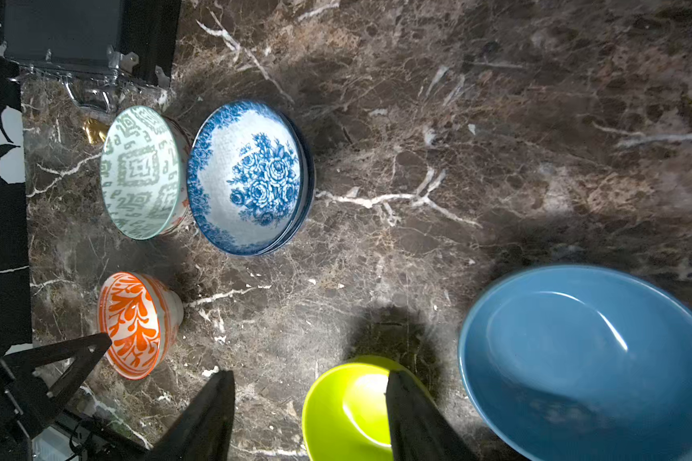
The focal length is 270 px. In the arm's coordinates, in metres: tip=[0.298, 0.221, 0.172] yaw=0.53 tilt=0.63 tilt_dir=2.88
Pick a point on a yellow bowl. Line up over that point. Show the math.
Yellow bowl: at (346, 413)
Going straight down, the gripper lands at: (391, 285)
Error right in the image ≈ -0.036 m
Error up in the image ≈ -0.111 m
Image right, in the arm's axes = (cos(yaw), sin(yaw)) = (cos(0.53), sin(0.53)) = (0.863, 0.506)
Image up, in the arm's axes = (-sin(yaw), cos(yaw)) = (-0.506, 0.863)
Move = error right × image right + error up × image up = -0.036 × (0.863, 0.506) + (-0.111) × (-0.506, 0.863) = (0.025, -0.114) m
Goal = tip + move = (0.298, 0.221) + (0.025, -0.114) = (0.323, 0.107) m
Length of the move = √(0.025² + (-0.114)²) = 0.117 m
Lined up already (within 0.02 m)? 0.117 ≥ 0.02, so no
